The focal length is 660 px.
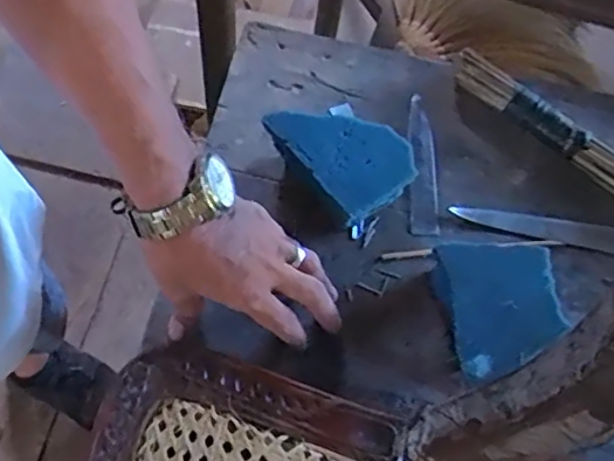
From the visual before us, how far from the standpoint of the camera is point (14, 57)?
1296 mm

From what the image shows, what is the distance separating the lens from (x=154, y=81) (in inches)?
15.33

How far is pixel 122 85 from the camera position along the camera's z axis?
14.72 inches

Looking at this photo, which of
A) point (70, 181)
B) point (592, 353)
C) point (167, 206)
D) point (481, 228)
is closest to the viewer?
point (592, 353)

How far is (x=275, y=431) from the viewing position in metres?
0.461

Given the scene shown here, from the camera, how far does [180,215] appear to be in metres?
0.422

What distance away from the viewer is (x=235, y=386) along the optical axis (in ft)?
1.547

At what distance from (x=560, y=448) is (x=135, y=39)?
316 millimetres

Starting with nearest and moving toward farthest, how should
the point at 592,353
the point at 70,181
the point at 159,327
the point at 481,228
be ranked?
the point at 592,353 → the point at 159,327 → the point at 481,228 → the point at 70,181

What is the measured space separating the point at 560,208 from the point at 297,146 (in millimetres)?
236

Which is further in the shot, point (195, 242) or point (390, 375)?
point (390, 375)

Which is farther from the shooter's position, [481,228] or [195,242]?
[481,228]

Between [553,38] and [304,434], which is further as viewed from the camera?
[553,38]

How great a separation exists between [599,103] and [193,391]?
0.476 metres

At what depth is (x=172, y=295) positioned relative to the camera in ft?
1.499

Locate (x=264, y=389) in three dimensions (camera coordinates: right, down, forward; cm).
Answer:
(-3.1, 11.4, 47.1)

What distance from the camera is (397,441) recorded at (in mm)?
460

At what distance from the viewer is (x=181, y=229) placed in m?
0.429

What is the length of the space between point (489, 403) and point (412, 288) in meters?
0.206

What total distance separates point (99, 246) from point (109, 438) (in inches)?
34.45

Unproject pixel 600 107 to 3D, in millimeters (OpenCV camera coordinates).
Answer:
(281, -119, 653)

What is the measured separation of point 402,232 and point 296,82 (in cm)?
17.8

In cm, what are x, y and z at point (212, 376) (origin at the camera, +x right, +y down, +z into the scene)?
(-6.9, 10.6, 47.4)
